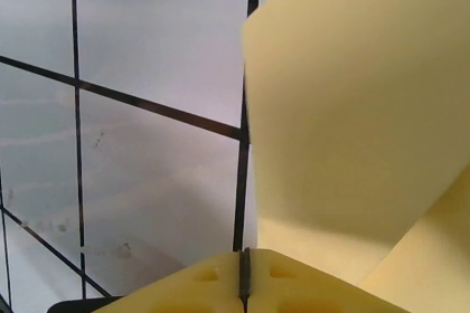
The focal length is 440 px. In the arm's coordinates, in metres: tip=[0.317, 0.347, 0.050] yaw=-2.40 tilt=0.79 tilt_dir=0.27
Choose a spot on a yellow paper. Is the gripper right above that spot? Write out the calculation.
Yellow paper: at (391, 57)
Spot straight below the gripper: (333, 225)
Gap right in the picture: about 0.016 m
Gap up in the picture: about 0.045 m
Picture right, in the arm's axes = (cos(yaw), sin(yaw)) = (cos(-2.40), sin(-2.40)) = (-0.737, -0.675)
Picture up, in the arm's axes = (-sin(yaw), cos(yaw)) = (0.675, -0.737)
Move = gap right * picture right + gap up * picture up = 0.016 * (-0.737, -0.675) + 0.045 * (0.675, -0.737) = (0.019, -0.044) m
New position = tip + move = (0.317, 0.347) + (0.019, -0.044) = (0.336, 0.303) m
Distance to move = sqrt(0.019^2 + (-0.044)^2) = 0.048 m
Lined up (within 0.02 m)? 0.048 >= 0.02, so no
